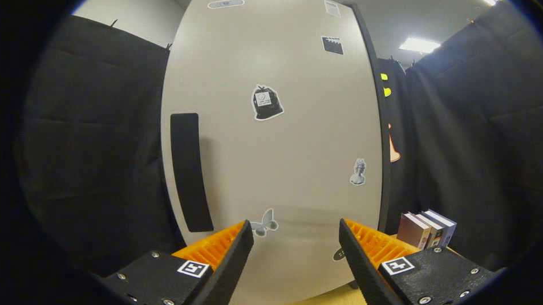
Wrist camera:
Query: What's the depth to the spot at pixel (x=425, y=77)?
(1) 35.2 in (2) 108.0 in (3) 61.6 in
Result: (1) 35.2 in
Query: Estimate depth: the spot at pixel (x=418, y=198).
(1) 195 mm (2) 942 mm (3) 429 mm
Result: (2) 942 mm
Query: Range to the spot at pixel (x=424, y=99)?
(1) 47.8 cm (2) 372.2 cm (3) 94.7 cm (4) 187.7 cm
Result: (3) 94.7 cm
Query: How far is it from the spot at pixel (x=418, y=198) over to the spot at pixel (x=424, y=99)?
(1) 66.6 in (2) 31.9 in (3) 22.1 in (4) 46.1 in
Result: (2) 31.9 in
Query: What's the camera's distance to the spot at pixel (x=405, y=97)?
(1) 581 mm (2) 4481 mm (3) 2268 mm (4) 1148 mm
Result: (4) 1148 mm
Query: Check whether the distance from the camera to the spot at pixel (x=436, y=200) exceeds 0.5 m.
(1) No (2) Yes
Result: (2) Yes
